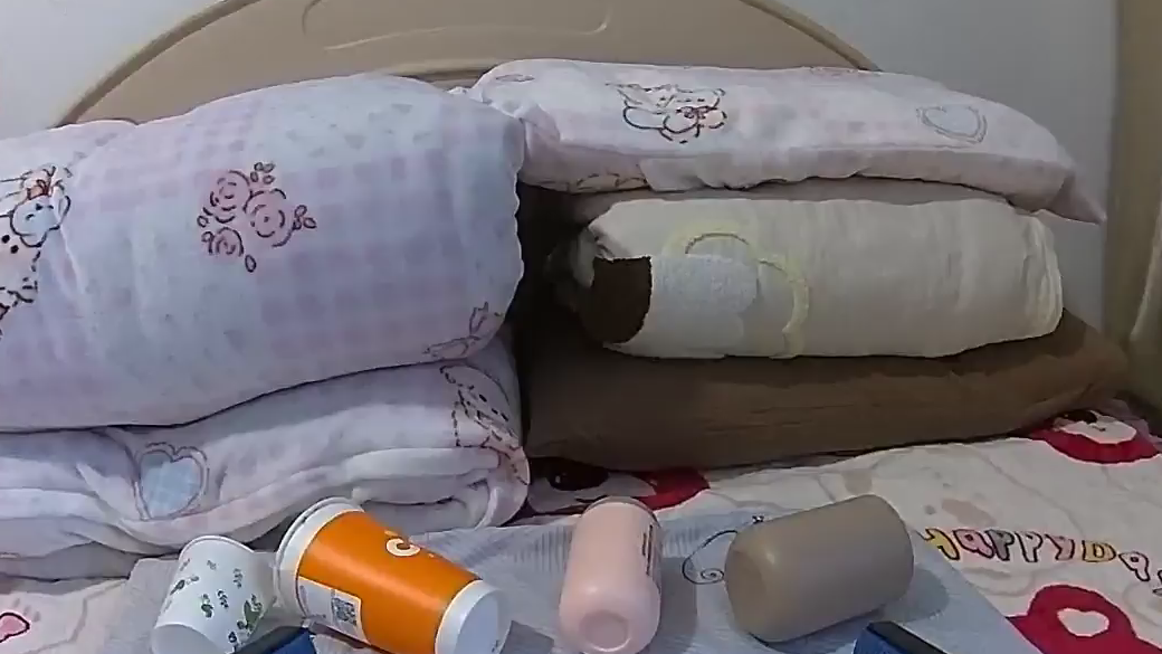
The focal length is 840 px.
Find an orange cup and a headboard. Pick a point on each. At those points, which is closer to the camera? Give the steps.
Orange cup: pixel (346, 574), depth ≈ 48.7 cm
Headboard: pixel (446, 8), depth ≈ 97.5 cm
Compare the depths: 48.7 < 97.5
Answer: orange cup
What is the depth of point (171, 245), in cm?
52.6
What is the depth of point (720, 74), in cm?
81.1
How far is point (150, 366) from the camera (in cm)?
55.2
